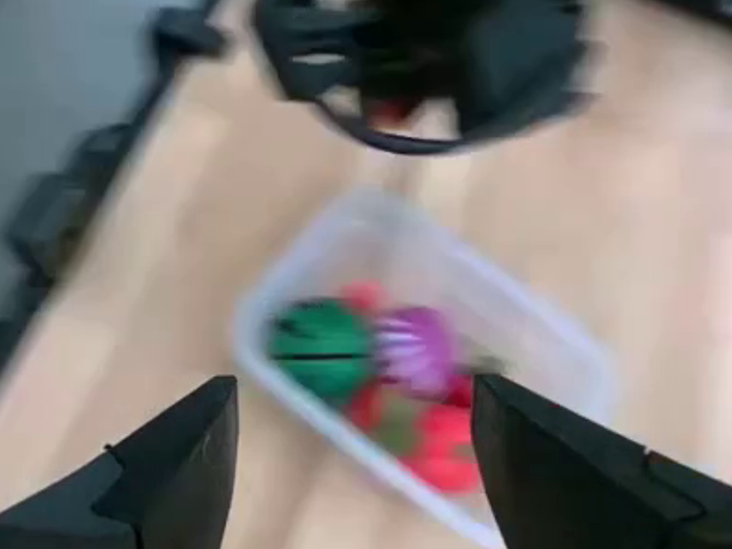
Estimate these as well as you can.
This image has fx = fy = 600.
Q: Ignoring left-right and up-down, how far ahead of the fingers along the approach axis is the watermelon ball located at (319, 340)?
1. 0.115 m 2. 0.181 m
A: 2
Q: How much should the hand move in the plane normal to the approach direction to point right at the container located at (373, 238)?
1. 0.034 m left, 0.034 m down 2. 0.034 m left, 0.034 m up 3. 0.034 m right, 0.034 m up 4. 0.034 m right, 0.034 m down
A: 4
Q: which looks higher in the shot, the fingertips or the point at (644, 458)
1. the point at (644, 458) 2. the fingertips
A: 2
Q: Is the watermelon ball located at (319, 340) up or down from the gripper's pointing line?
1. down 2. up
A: 1
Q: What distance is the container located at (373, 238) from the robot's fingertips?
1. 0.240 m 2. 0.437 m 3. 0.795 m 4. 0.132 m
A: 1
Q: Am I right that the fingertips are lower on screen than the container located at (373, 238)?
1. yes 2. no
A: 1
